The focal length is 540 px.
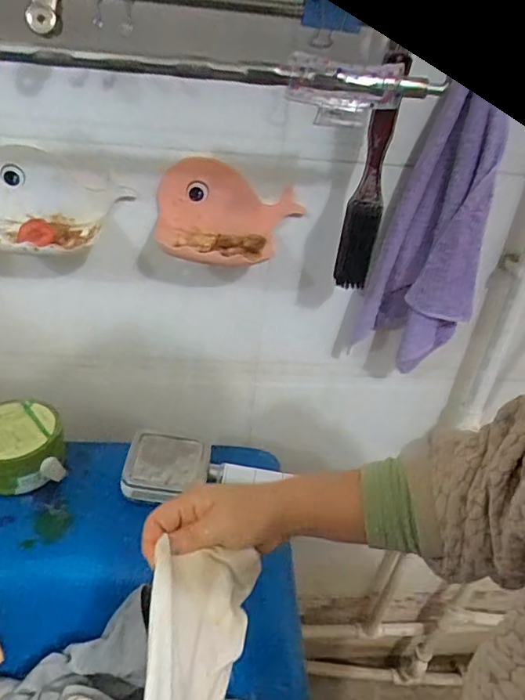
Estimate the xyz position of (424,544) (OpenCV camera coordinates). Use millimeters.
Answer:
(131, 158, 440)

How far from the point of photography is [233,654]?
38.6cm

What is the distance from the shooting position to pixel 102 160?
56.0 centimetres

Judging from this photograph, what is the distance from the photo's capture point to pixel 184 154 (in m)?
0.56

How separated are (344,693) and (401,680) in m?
0.13

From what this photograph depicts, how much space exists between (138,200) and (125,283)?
0.11 metres

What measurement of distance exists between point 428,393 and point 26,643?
0.58 metres

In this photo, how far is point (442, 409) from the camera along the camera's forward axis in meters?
0.80

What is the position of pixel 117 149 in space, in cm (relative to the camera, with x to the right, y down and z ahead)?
(-14.9, -20.5, 55.7)

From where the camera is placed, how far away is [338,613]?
1.11m

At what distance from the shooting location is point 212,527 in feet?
1.36

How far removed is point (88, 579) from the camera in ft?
1.81

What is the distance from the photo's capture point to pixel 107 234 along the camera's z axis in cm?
61.3

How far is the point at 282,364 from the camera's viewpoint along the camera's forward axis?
740 mm

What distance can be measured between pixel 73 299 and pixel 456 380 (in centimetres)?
52.9

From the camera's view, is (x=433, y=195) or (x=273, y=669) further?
(x=433, y=195)

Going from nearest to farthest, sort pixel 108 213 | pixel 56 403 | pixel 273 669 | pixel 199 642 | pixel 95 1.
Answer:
pixel 199 642 < pixel 95 1 < pixel 273 669 < pixel 108 213 < pixel 56 403

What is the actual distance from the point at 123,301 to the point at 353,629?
861mm

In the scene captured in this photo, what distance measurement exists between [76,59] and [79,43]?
0.363 feet

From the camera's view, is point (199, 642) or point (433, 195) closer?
point (199, 642)

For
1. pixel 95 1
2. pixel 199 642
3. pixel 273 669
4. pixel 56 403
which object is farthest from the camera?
pixel 56 403

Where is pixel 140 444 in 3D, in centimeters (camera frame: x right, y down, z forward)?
(-14.0, 10.9, 62.6)

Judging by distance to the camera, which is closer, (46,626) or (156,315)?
(46,626)
